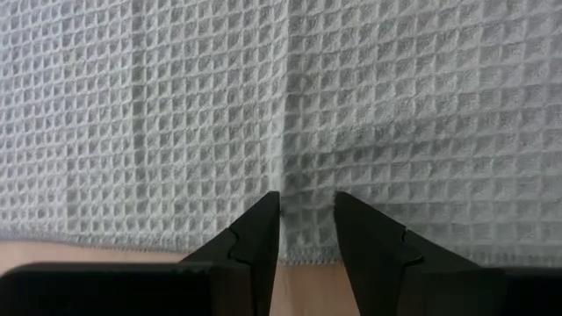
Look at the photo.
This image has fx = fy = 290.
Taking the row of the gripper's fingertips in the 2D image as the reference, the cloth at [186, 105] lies above it.
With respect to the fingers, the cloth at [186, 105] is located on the left.
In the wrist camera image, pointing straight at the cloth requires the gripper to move up.
